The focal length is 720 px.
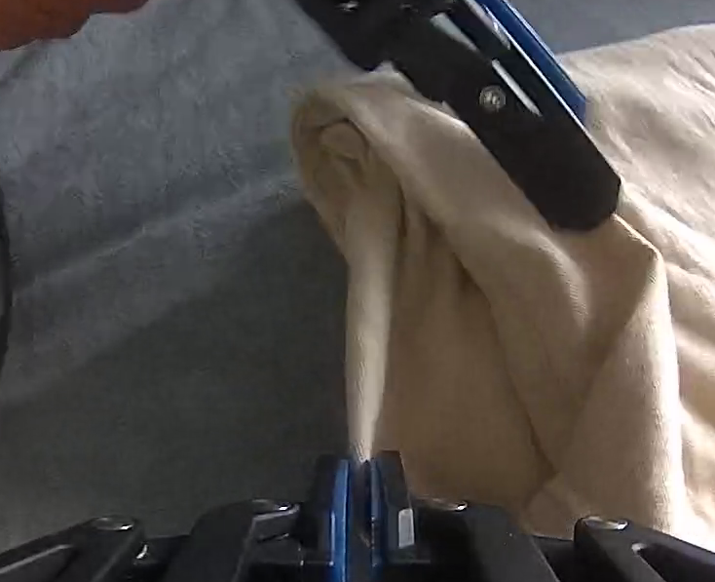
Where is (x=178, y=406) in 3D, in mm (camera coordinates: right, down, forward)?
(-56, 36, 222)

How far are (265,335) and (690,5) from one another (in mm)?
346

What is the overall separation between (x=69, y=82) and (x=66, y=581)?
29.9 centimetres

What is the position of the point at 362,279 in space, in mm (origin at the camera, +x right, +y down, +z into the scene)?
(1, -3, 181)

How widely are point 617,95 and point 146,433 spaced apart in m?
0.192

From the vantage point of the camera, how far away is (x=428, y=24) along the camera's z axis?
0.114 meters

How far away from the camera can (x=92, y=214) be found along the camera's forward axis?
0.876ft

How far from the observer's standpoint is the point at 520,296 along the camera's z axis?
0.171 meters

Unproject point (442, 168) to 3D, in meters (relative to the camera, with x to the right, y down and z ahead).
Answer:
(0.022, -0.031, 0.185)

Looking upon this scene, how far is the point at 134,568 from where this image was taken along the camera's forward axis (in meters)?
0.082

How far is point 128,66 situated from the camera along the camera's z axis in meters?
0.327

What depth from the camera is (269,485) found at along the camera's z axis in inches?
8.08

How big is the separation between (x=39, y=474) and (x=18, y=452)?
0.013 metres

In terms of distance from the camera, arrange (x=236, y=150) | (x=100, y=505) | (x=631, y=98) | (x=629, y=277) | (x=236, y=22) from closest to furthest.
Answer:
(x=629, y=277) < (x=100, y=505) < (x=631, y=98) < (x=236, y=150) < (x=236, y=22)

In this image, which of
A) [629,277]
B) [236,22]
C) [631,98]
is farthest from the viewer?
[236,22]

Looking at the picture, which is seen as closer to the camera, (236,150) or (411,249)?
(411,249)

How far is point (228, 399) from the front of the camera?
222mm

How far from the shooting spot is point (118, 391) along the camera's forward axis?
0.739 ft

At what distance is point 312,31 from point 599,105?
0.170 meters

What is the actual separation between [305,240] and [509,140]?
0.426 feet

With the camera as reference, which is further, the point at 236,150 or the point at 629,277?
the point at 236,150

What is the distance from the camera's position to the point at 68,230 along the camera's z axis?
26.2cm

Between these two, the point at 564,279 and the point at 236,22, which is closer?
the point at 564,279
